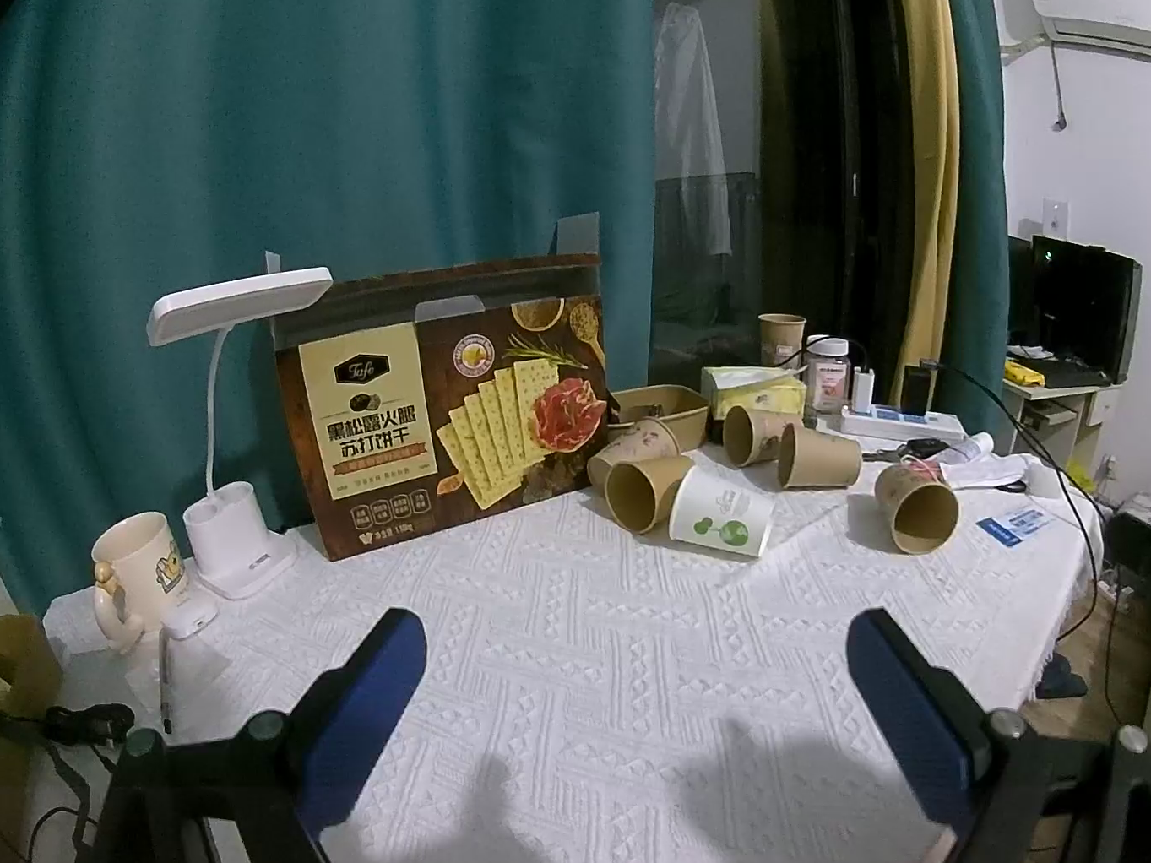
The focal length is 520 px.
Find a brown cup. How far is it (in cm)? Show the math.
Position in the image: (642, 488)
Opposite edges: (623, 526), (656, 458)
Span in the image = sqrt((656 - 623)^2 + (526 - 458)^2) = 76 px
Physical span: about 7.6 cm
Depth = focal length * physical span / span in the image = 520 * 7.6 / 76 = 52.0 cm
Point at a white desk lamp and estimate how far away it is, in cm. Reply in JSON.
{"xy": [239, 553], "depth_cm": 39.9}
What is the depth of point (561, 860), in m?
0.209
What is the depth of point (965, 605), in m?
0.369
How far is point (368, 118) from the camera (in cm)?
39.6
